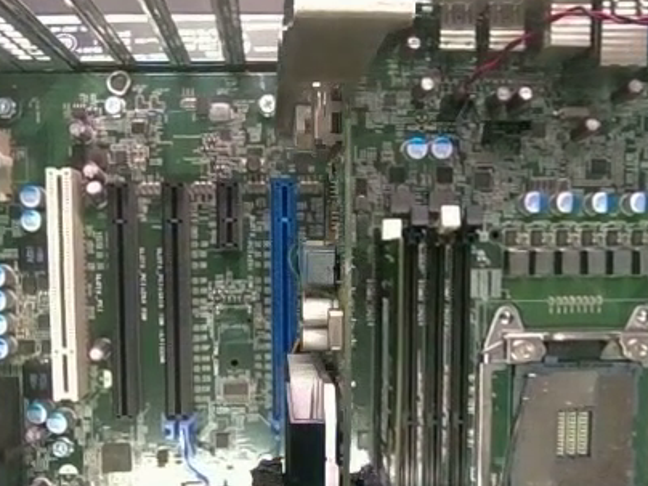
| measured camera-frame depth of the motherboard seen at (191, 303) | 9.5 in. |
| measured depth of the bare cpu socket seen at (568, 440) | 9.9 in. |
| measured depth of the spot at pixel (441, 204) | 9.6 in. |
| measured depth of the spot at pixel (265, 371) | 9.6 in. |
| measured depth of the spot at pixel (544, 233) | 9.9 in. |
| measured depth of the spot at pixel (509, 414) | 9.8 in. |
